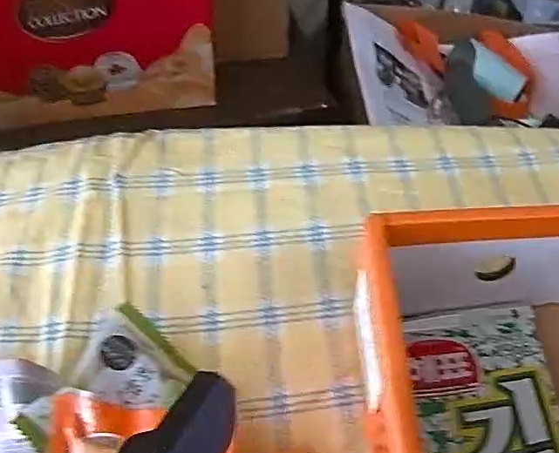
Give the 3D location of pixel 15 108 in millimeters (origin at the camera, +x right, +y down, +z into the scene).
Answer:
(-338, -141, 605)

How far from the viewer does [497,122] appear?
0.591 meters

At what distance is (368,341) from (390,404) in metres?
0.041

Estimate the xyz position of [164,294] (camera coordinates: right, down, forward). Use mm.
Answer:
(-61, 34, 274)

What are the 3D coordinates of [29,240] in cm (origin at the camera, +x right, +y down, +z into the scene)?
(-15.2, 0.7, 29.8)

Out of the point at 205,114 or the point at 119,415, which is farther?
the point at 205,114

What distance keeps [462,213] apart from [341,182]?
0.123 m

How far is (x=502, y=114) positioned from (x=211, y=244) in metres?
0.488

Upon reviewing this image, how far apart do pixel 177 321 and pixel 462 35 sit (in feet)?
2.055

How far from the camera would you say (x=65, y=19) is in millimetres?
528

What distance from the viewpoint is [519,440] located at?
0.199 m

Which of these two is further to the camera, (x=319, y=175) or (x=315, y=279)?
(x=319, y=175)

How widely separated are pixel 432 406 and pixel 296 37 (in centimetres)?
64.1

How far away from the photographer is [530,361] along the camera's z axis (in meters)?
0.220

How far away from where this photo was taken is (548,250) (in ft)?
0.725

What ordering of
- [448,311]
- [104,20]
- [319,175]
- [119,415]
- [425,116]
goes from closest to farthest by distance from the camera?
[119,415] → [448,311] → [319,175] → [104,20] → [425,116]

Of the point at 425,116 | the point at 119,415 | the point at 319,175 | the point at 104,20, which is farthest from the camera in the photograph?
the point at 425,116

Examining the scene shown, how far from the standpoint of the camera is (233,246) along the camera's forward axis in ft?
0.958

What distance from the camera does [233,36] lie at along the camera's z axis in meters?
0.675

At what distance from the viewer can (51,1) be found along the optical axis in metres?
0.509

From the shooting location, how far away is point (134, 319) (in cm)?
24.6

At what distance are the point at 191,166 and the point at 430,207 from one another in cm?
14.7

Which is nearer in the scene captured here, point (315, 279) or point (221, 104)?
point (315, 279)
